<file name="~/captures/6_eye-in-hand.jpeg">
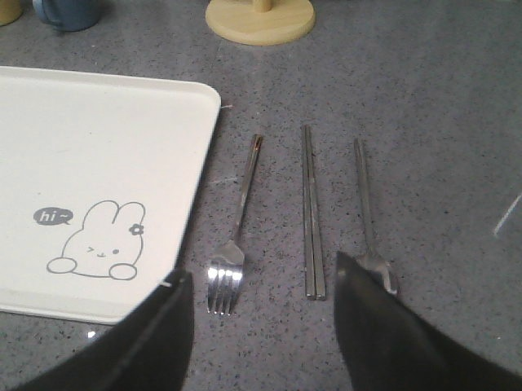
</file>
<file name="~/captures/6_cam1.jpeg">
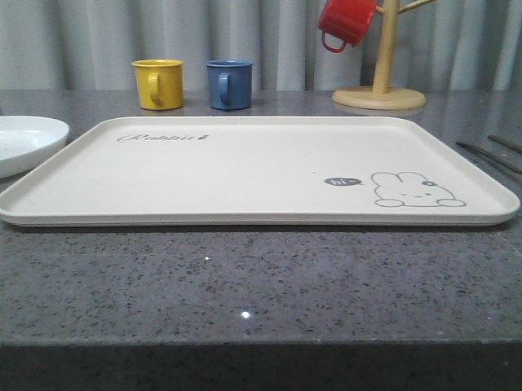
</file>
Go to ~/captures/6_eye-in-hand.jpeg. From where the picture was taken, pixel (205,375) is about 0.25 meters away.
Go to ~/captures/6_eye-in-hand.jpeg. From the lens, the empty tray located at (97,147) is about 0.38 meters away.
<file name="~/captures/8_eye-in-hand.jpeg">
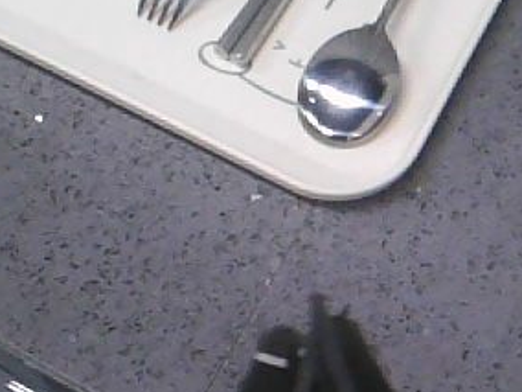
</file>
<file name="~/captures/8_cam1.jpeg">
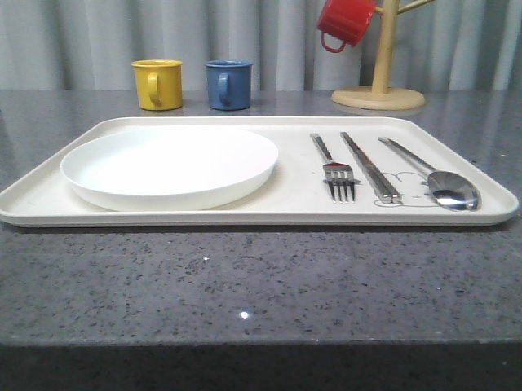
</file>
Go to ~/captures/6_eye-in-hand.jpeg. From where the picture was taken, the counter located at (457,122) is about 0.41 meters away.
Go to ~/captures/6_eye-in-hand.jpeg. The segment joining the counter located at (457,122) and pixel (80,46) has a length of 0.45 meters.
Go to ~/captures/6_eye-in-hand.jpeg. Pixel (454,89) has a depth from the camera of 0.45 meters.
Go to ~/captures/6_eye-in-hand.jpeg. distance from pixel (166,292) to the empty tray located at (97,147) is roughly 0.32 meters
